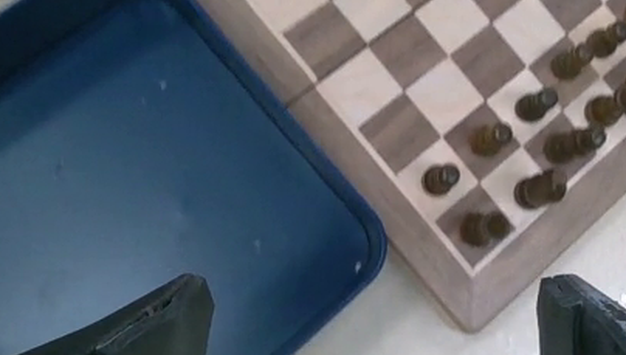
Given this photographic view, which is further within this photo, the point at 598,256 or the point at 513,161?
the point at 598,256

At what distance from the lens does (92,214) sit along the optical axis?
1.100ft

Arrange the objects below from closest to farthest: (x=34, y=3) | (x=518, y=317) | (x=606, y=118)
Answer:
(x=34, y=3), (x=606, y=118), (x=518, y=317)

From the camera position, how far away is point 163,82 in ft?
1.138

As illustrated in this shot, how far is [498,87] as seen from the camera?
334 millimetres

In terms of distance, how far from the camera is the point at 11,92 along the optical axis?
13.41 inches

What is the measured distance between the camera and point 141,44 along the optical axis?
13.73 inches

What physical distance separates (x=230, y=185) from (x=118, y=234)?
5.7cm

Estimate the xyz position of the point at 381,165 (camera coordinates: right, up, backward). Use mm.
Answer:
(35, 6, -324)

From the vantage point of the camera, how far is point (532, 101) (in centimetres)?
31.5

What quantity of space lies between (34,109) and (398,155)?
17.5cm

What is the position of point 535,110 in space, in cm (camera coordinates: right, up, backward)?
(11.1, 3.3, -31.8)

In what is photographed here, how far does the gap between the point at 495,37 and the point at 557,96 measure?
0.148 feet

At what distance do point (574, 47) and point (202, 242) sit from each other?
20.7cm

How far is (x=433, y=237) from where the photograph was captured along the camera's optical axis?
0.320 m

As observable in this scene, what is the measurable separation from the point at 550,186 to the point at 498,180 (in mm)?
38

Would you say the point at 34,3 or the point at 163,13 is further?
the point at 163,13

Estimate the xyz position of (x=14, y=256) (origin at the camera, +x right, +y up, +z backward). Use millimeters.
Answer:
(-135, -36, -330)

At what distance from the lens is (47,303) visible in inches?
12.91

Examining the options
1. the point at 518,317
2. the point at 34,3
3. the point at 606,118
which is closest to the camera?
the point at 34,3

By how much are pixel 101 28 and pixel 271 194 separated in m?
0.117

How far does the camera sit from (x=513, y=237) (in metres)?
0.323
